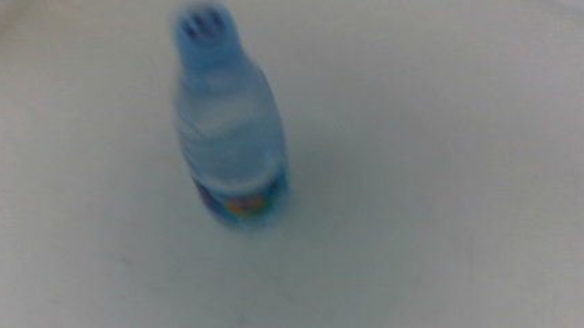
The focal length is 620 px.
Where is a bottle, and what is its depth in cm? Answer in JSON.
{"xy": [229, 123], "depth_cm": 33.0}
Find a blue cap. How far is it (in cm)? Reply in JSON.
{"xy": [204, 29], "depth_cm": 29.6}
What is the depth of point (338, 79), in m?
0.50
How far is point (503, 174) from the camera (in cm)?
45.6
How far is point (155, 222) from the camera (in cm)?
44.9
